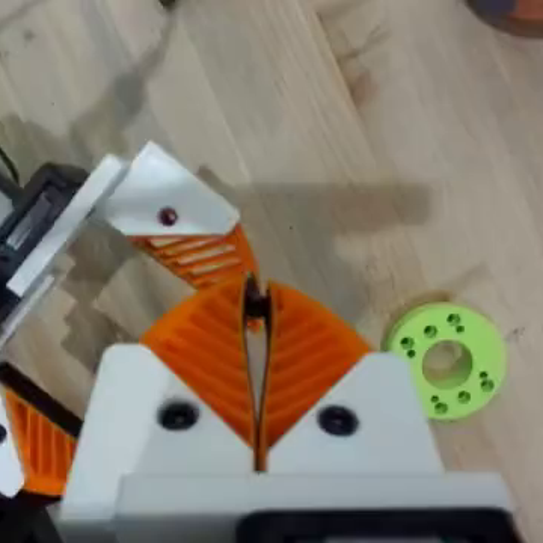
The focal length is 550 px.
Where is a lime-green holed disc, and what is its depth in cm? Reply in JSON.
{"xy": [444, 332], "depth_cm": 40.6}
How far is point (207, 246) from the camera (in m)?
0.25
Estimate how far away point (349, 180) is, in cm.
41.3
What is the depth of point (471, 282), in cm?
42.1
